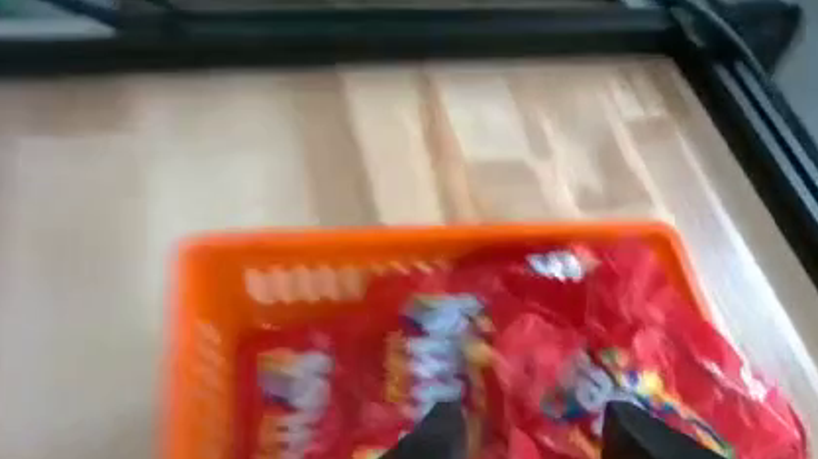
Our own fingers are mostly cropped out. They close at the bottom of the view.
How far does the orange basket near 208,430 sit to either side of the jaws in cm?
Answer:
From here, 8.1 centimetres left.
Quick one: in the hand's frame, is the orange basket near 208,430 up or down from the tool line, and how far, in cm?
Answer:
Move 2.5 centimetres down.
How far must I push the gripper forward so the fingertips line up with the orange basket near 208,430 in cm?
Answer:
4.4 centimetres forward.
